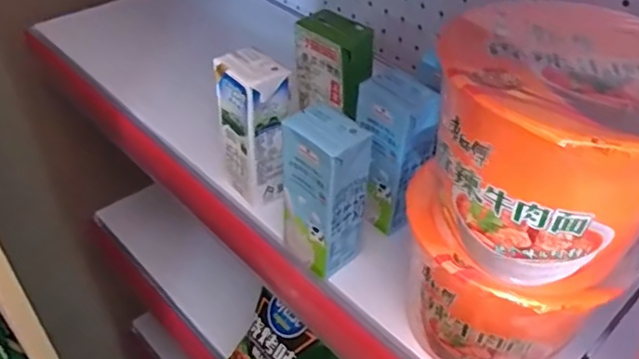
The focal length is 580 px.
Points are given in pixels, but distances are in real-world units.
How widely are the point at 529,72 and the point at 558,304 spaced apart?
11.9 centimetres

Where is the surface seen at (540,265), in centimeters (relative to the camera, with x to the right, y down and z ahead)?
(10.8, 4.2, 28.0)

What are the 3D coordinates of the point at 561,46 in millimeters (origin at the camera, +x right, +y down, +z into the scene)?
(119, -65, 284)

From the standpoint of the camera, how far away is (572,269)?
10.99 inches

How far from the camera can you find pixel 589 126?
0.228 meters

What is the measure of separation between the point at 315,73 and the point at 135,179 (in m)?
0.598

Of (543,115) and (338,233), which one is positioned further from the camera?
(338,233)

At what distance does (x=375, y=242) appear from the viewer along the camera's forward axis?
465 millimetres

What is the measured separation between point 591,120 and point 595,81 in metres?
0.037

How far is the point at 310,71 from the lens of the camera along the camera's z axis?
0.487m

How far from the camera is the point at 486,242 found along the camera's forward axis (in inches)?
11.28

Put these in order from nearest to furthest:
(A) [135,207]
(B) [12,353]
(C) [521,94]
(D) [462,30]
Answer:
(C) [521,94] < (D) [462,30] < (B) [12,353] < (A) [135,207]

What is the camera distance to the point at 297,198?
1.359ft

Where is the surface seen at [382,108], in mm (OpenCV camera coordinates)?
(45, -51, 415)

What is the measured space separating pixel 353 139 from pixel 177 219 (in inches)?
24.54

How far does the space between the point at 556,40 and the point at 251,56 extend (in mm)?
223

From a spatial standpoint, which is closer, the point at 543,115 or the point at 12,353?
the point at 543,115

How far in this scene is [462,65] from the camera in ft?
0.845

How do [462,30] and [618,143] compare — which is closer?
[618,143]

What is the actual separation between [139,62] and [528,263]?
573mm

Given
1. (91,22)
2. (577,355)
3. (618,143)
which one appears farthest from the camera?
(91,22)

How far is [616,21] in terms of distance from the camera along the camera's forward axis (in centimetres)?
31.0

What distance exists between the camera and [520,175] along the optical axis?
9.84 inches
